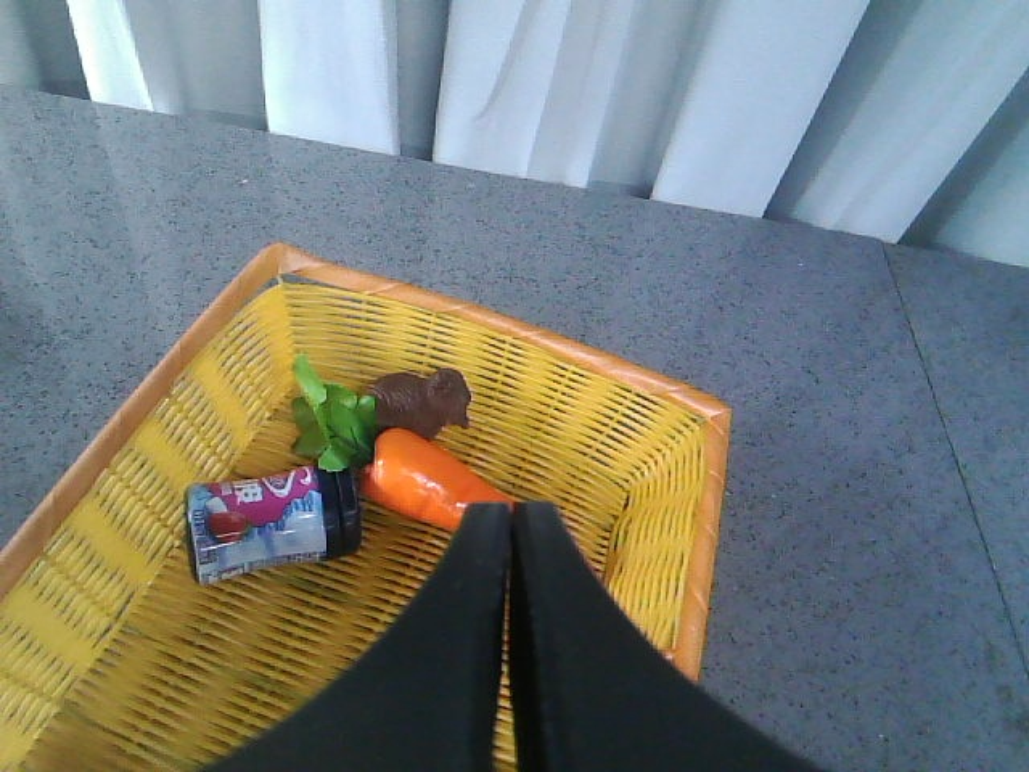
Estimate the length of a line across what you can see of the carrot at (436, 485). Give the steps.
Real span ≈ 3.6 cm
Opposite edges: (420, 519), (451, 456)
Span in the image = √((451 − 420)² + (519 − 456)²) = 70 px
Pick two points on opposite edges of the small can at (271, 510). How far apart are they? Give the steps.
Real span ≈ 4.2 cm
Opposite edges: (265, 476), (280, 563)
Span in the image = √((280 − 265)² + (563 − 476)²) = 88 px
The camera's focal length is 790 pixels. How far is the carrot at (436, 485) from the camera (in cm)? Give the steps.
Distance = focal length × real span / span in the image = 790 × 3.6 / 70 = 40.6 cm
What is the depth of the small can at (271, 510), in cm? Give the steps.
Distance = focal length × real span / span in the image = 790 × 4.2 / 88 = 37.7 cm
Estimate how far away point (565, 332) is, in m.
0.554
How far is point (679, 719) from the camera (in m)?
0.063
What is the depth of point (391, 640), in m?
0.076
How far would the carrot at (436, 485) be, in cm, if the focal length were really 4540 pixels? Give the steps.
Distance = focal length × real span / span in the image = 4540 × 3.6 / 70 = 233.5 cm
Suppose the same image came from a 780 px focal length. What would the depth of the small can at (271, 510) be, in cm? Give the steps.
Distance = focal length × real span / span in the image = 780 × 4.2 / 88 = 37.2 cm
